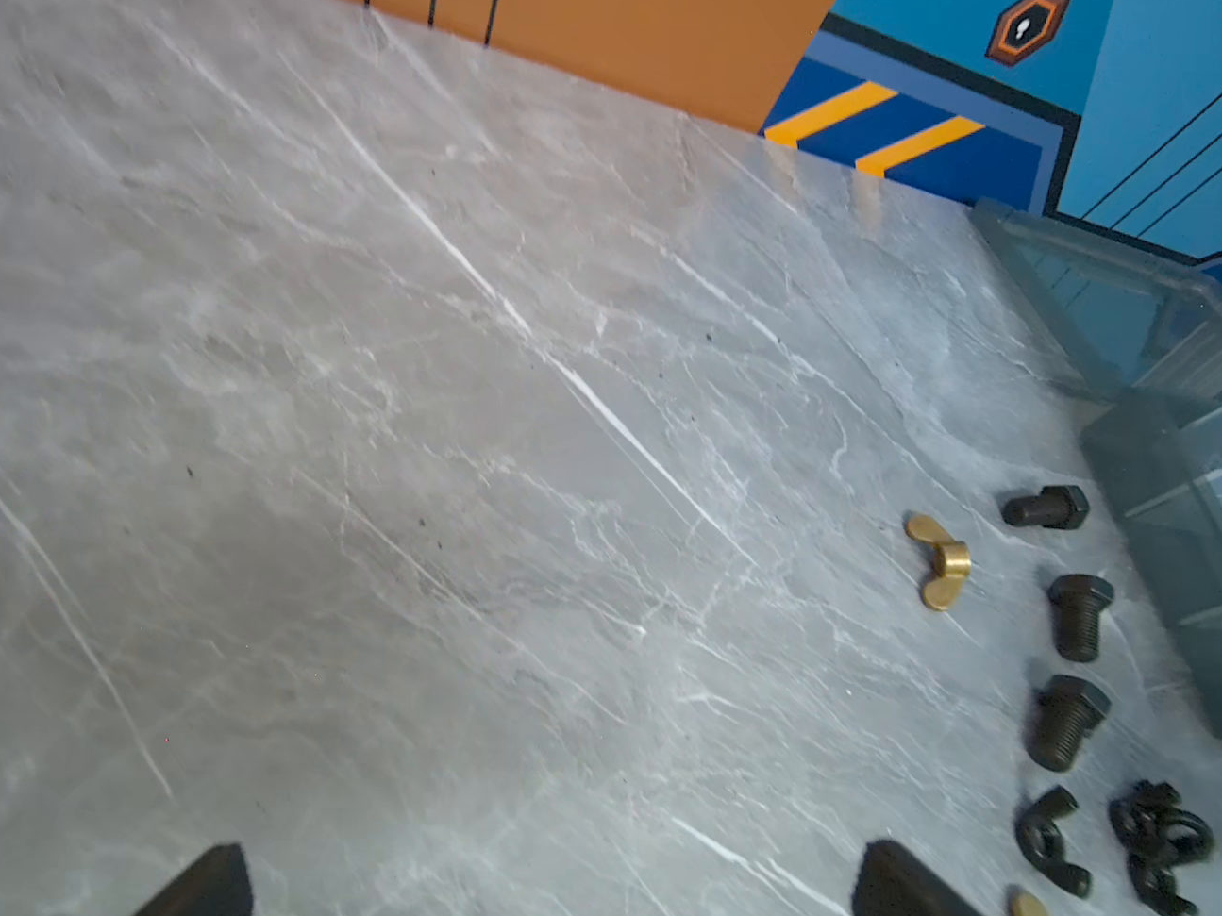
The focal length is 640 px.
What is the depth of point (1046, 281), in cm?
48.8
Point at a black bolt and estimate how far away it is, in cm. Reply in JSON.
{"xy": [1079, 593], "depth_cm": 33.2}
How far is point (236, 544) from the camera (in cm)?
22.3
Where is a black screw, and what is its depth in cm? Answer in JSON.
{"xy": [1072, 704], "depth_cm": 29.6}
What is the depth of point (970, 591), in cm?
33.3
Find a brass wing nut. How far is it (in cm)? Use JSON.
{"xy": [952, 562], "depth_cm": 31.5}
